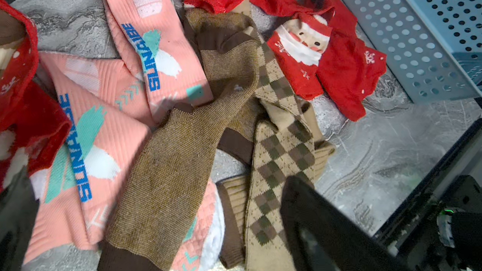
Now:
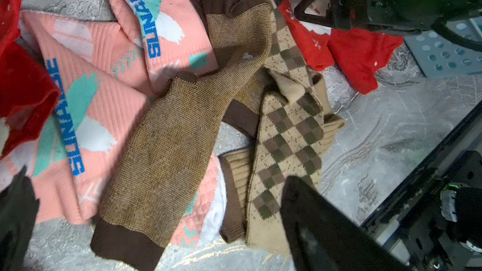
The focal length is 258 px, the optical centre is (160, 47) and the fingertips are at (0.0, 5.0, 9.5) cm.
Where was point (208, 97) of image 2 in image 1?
[203, 126]
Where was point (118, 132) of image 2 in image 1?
[122, 160]
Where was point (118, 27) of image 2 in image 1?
[121, 64]
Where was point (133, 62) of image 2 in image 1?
[135, 95]
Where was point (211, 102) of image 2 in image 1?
[206, 131]
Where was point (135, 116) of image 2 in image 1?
[137, 145]
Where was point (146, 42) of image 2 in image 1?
[147, 77]
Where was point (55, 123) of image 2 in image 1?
[66, 152]
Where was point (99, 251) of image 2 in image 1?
out of view
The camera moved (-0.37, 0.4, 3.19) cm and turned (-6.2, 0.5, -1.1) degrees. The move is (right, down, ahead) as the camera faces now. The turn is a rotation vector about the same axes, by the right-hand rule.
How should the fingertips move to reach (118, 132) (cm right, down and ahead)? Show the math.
In image 1: (122, 160)
Lens distortion: small
Without the rotation = (122, 160) rotated by (6.2, -0.5, 1.1) degrees = (119, 128)
Disparity in y = 128 - 132 = -4 px, too small to triangulate
Depth by eye ~ 22.7 cm
Right of the camera ~ -3.7 cm
Down from the camera ~ 7.1 cm
From the fingertips = (right, down, depth) - fingertips = (-3.7, 7.1, 22.7) - (0.0, 5.0, 9.5) = (-3.7, 2.1, 13.2) cm
Would closing now pinch that exact spot? no
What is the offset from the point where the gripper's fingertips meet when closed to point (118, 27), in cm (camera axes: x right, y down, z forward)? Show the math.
In image 1: (121, 64)
Lens distortion: small
Without the rotation = (121, 64) rotated by (6.2, -0.5, 1.1) degrees = (119, 35)
Disparity in y = 35 - 27 = 8 px, too small to triangulate
Depth by eye ~ 27.4 cm
Right of the camera ~ -4.5 cm
Down from the camera ~ -1.9 cm
From the fingertips = (right, down, depth) - fingertips = (-4.5, -1.9, 27.4) - (0.0, 5.0, 9.5) = (-4.5, -6.9, 17.9) cm
Would closing now pinch that exact spot? no
